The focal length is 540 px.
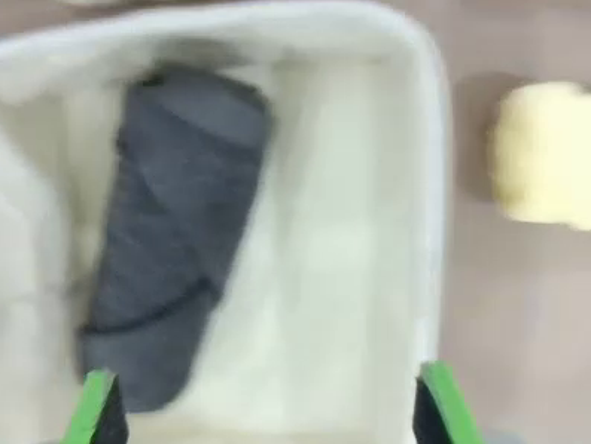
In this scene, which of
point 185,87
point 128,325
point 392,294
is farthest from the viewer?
point 392,294

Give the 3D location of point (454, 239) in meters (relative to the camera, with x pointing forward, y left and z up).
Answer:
(0.341, -0.104, -0.011)

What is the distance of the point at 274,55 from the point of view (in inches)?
11.08

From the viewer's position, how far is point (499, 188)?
321 mm

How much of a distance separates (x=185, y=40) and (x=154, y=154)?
0.067 meters

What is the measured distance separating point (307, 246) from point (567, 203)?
160 millimetres

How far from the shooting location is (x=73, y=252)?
0.333 meters

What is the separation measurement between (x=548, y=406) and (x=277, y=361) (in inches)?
8.40

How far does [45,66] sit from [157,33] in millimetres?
79

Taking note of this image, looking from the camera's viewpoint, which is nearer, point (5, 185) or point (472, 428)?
point (472, 428)

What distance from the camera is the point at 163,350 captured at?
0.948 ft

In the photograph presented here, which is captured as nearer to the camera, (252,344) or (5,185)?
(5,185)

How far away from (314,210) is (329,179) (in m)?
0.022

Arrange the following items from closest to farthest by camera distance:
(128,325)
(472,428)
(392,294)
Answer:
1. (472,428)
2. (128,325)
3. (392,294)

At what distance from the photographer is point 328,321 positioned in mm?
354

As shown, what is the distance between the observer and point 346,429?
37.3 centimetres

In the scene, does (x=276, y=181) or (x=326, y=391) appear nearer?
(x=276, y=181)

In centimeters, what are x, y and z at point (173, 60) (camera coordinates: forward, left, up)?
(26.8, 6.3, 8.4)

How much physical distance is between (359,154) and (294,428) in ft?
0.660

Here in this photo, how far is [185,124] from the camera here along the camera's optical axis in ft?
0.849

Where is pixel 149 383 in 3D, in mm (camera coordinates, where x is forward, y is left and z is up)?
(293, 83, -93)

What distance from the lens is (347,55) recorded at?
0.967 ft

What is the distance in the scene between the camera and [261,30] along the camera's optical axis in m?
0.207
